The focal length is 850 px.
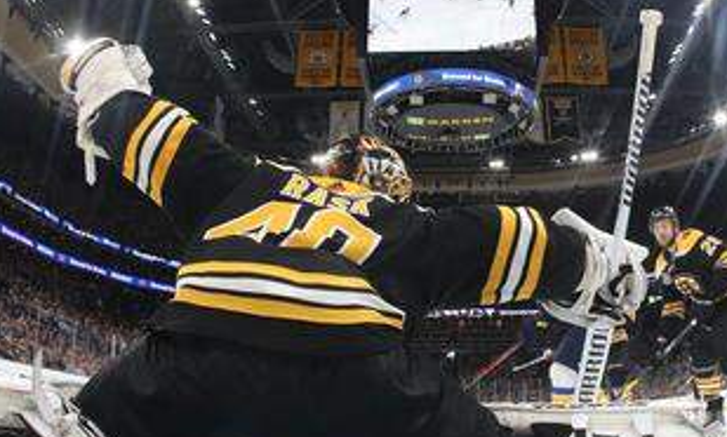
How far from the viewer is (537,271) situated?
5.50ft

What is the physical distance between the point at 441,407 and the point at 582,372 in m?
1.34

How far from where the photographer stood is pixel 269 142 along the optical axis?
780 inches

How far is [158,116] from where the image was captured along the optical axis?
1881mm

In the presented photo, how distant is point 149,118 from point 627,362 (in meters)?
5.47

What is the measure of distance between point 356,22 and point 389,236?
28.2 ft

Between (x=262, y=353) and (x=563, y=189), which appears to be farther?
(x=563, y=189)

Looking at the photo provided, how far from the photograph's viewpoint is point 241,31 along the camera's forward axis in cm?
1461

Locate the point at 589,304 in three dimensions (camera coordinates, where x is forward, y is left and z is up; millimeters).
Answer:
(1772, -484, -185)

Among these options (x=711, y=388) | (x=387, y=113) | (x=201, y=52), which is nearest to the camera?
(x=711, y=388)

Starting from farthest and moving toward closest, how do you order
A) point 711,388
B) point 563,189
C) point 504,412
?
point 563,189 → point 711,388 → point 504,412

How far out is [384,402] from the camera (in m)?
1.59

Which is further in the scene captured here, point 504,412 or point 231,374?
point 504,412

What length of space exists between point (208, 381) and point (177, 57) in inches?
614

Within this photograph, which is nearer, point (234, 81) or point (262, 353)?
point (262, 353)

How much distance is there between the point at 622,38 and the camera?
1508 cm

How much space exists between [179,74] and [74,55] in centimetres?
1547

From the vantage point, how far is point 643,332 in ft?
21.2

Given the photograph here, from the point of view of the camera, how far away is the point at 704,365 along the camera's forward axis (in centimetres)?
559

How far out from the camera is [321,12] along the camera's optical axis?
14.2 metres

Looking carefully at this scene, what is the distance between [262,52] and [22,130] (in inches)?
191

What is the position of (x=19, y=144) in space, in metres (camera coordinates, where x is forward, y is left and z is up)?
(17.52, 6.59, 1.45)

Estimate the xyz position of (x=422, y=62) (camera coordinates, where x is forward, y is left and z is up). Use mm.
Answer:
(8881, -629, 1645)
